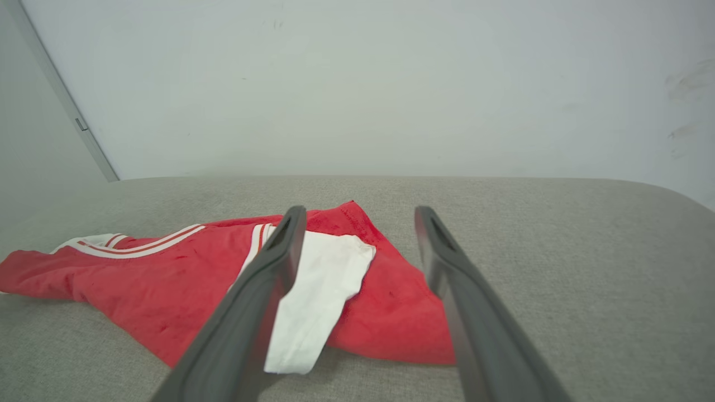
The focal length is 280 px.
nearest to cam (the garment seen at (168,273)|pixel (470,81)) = garment seen at (168,273)
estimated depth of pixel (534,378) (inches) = 2.1
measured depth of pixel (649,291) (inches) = 8.6
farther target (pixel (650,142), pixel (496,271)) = pixel (650,142)
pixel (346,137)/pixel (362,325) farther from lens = pixel (346,137)
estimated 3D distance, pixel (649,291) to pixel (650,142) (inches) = 17.7
